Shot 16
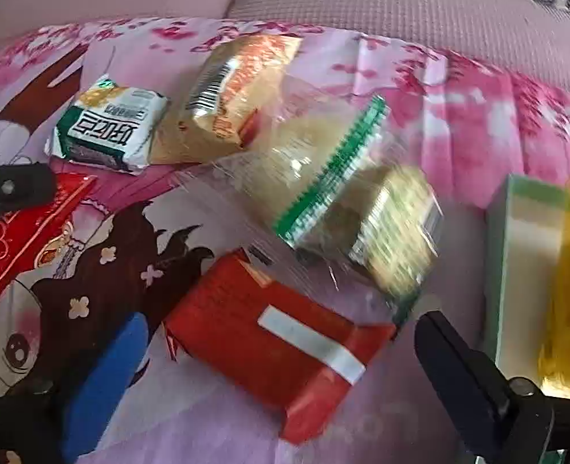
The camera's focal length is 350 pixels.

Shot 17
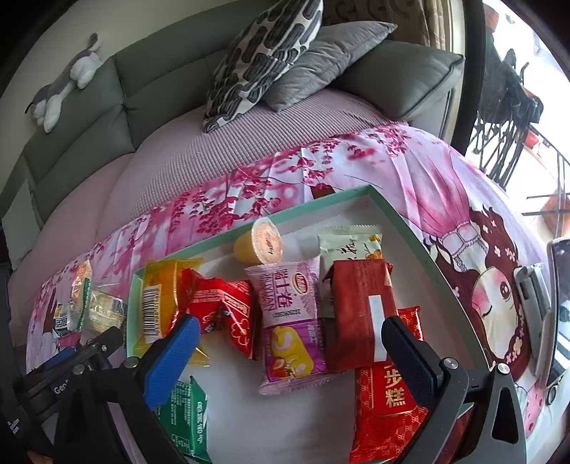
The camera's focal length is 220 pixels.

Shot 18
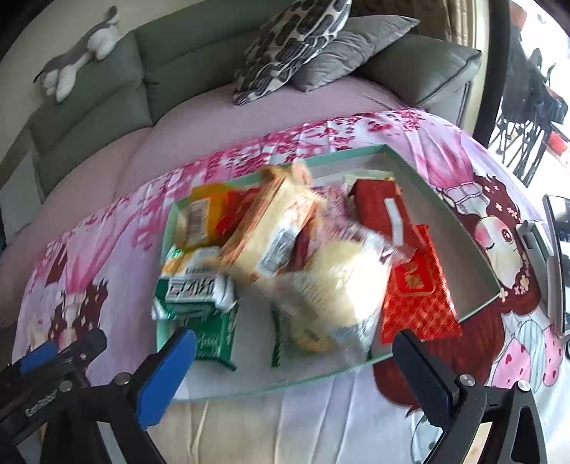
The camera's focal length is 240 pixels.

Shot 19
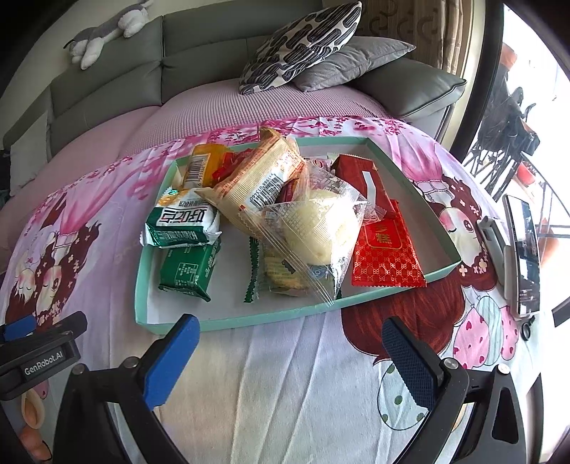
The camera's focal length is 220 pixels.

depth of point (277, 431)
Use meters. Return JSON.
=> {"value_m": 0.119}
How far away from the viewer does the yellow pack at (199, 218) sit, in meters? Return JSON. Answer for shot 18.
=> {"value_m": 0.217}
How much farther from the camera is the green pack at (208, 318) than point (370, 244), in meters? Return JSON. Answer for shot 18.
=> {"value_m": 0.029}
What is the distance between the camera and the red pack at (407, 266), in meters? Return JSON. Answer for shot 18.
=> {"value_m": 0.171}
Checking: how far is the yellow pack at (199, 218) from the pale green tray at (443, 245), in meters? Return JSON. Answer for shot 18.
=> {"value_m": 0.242}
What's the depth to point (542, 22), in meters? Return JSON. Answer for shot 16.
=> {"value_m": 0.262}
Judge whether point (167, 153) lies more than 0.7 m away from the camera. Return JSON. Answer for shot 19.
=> {"value": false}
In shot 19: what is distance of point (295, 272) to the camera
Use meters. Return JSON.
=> {"value_m": 0.156}
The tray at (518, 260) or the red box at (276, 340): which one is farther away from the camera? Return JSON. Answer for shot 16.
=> {"value": "tray"}
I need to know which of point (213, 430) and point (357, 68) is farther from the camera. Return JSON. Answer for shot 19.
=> {"value": "point (357, 68)"}
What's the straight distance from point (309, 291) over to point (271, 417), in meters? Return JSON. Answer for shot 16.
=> {"value_m": 0.057}
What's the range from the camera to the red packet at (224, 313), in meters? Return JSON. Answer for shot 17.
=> {"value_m": 0.150}
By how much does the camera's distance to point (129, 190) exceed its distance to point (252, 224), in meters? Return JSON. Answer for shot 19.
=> {"value_m": 0.123}
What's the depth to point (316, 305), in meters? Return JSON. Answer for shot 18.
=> {"value_m": 0.134}
